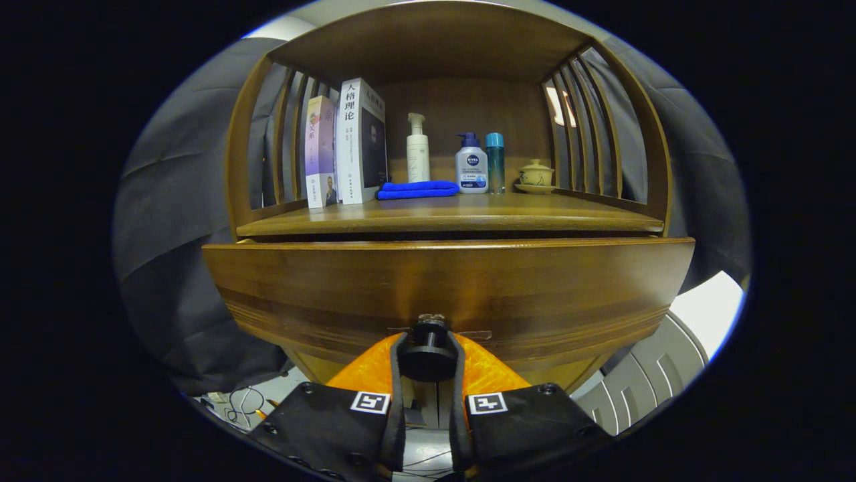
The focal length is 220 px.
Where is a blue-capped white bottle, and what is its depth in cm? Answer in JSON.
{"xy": [471, 158], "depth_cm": 37.3}
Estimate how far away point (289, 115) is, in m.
0.264
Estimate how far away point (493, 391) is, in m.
0.073
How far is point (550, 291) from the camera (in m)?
0.132
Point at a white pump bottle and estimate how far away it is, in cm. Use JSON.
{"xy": [417, 139], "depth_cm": 37.2}
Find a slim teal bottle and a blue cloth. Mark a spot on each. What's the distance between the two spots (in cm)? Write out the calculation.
Slim teal bottle: at (495, 148), depth ~ 37.0 cm
Blue cloth: at (429, 188), depth ~ 35.7 cm
Gap across the image ~ 16.5 cm
Depth gap = 37.0 - 35.7 = 1.3 cm
Distance = sqrt(gap across the image**2 + depth gap**2) = sqrt(16.5**2 + 1.3**2) = 16.6 cm
